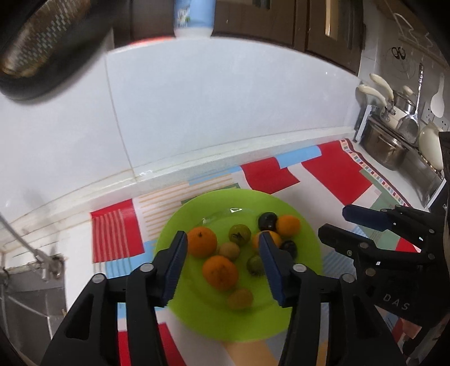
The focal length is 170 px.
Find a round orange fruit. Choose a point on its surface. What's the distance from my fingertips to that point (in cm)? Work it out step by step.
Where the fingertips would meet: at (222, 236), depth: about 13.1 cm
Round orange fruit: at (202, 239), depth: about 19.4 cm
Ahead = object depth - fingertip depth = 19.4 - 13.1 = 6.3 cm
Right of the fingertips: about -2.4 cm
Down from the fingertips: about 2.1 cm
Straight-line distance = sqrt(ahead^2 + right^2 + down^2) = sqrt(6.3^2 + (-2.4)^2 + 2.1^2) = 7.1 cm
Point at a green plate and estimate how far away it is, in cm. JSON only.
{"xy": [200, 307], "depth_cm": 15.8}
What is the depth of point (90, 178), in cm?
21.9
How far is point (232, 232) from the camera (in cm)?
21.3
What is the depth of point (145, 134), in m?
0.224
